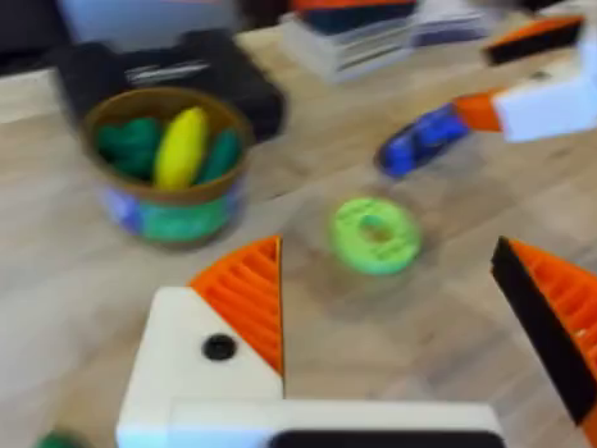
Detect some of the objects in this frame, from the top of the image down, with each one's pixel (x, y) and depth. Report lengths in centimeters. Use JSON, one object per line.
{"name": "black plastic case", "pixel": [89, 74], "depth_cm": 49.4}
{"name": "dark green object", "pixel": [131, 149], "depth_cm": 40.6}
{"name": "dark green object", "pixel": [226, 150], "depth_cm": 41.1}
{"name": "yellow toy banana", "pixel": [182, 150], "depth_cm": 39.9}
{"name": "round container", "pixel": [192, 216], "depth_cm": 39.6}
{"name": "green ring", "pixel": [370, 236], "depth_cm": 48.8}

